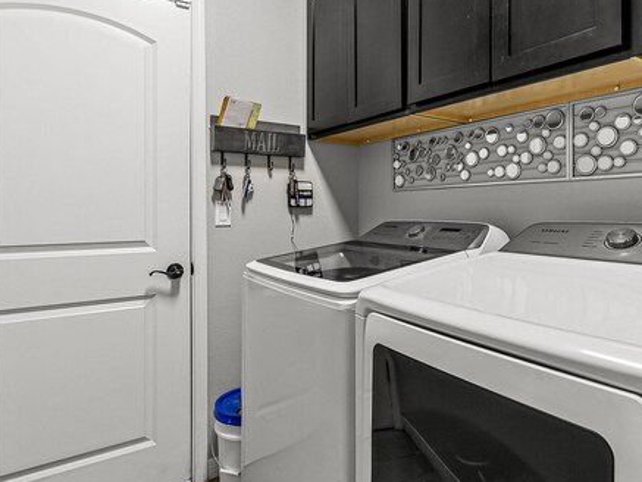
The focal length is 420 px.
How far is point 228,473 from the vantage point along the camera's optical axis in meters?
1.88

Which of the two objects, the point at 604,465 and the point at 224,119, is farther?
the point at 224,119

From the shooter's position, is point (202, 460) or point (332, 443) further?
point (202, 460)

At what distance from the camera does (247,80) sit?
2.10 metres

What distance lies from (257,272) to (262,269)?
3 centimetres

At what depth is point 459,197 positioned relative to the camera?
5.83ft

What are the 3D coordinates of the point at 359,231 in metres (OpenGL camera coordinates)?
(0.23, 0.06, -2.47)

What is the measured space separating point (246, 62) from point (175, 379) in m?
1.53

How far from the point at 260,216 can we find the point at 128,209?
59 cm

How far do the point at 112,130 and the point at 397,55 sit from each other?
1.21 m

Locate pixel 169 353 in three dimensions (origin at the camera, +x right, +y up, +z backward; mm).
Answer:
(-659, -492, -2011)

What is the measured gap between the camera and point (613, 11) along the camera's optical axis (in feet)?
2.99

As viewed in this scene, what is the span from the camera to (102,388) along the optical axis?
1.89 metres

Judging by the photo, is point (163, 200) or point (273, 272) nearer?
point (273, 272)

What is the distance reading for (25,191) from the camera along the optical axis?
5.64 feet

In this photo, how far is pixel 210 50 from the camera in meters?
2.00

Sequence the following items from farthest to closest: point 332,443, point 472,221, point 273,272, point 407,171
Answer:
point 407,171
point 472,221
point 273,272
point 332,443

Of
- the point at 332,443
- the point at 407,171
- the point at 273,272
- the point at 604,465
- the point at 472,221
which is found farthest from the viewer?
the point at 407,171

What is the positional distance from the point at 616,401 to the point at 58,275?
1.89m

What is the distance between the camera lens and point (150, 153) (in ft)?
6.29

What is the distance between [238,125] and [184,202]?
0.44 metres

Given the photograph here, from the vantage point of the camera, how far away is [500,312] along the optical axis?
74 cm

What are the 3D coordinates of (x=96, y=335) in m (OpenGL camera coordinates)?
(-0.90, -0.38, -1.87)
